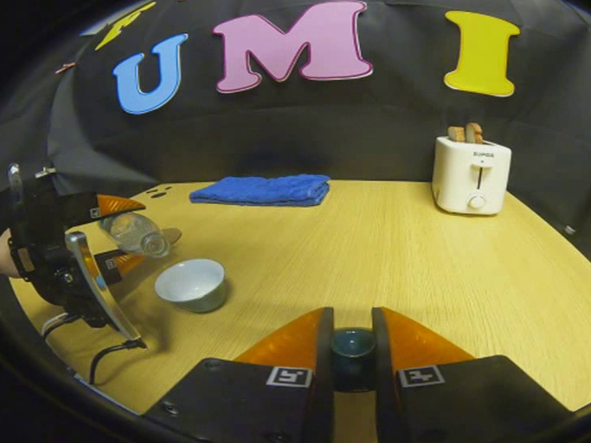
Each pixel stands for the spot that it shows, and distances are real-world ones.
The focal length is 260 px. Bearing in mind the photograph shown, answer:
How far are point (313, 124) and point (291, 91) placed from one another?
111 mm

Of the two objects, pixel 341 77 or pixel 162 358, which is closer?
pixel 162 358

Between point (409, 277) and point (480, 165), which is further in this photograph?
point (480, 165)

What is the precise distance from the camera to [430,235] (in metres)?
0.391

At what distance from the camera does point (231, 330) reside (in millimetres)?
250

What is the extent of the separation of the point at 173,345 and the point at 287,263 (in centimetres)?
20.1

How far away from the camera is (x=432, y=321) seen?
22.4 cm

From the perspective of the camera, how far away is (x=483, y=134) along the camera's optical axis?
49.8cm

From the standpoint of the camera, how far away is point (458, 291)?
25.7 cm

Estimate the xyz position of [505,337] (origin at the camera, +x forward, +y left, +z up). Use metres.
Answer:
(0.175, -0.201, -0.129)

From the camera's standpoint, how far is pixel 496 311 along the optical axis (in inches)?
8.31

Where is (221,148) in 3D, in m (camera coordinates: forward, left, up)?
(0.722, 0.219, 0.239)

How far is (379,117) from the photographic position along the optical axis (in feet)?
1.840

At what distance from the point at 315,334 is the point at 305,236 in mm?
330

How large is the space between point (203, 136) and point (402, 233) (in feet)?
2.030

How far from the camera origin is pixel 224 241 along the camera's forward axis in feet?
1.477

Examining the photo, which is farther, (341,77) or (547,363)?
(341,77)
